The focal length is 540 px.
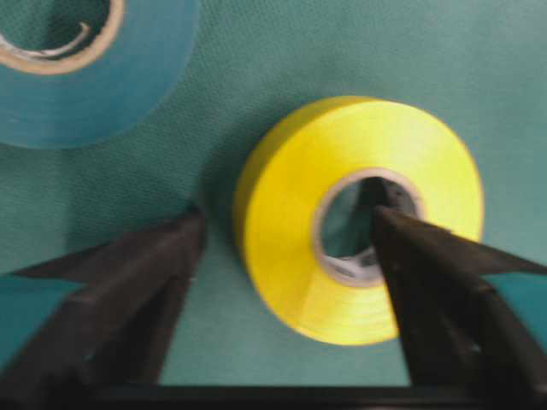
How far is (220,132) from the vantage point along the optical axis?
0.518 feet

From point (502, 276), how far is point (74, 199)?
0.364 ft

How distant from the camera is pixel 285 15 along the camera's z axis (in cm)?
15.4

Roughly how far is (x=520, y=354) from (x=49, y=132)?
109 millimetres

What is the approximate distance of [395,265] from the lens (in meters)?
0.14

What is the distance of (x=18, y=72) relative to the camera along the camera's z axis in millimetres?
124

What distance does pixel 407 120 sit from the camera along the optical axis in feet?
0.50

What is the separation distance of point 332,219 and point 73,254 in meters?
0.08

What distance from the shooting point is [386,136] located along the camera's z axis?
152 mm

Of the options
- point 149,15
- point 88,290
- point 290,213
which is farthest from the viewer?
point 290,213

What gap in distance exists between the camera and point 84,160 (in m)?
0.15

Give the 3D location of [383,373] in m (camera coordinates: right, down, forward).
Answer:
(0.043, 0.063, 0.198)

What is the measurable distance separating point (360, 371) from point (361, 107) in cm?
9.9

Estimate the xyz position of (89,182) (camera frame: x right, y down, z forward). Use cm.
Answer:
(-4.9, -0.5, 15.2)

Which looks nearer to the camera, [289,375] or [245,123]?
[245,123]

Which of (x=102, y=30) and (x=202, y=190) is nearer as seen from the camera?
(x=102, y=30)

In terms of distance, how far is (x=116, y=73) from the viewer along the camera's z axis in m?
0.13

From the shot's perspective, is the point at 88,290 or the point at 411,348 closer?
the point at 88,290

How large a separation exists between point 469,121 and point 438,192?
3.3 centimetres

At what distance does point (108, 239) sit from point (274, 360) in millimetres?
70

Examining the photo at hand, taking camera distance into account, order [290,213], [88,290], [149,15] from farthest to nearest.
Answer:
1. [290,213]
2. [149,15]
3. [88,290]

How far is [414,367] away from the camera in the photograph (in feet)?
0.41

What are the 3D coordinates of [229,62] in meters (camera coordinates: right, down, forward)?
(-0.010, -0.039, 0.153)
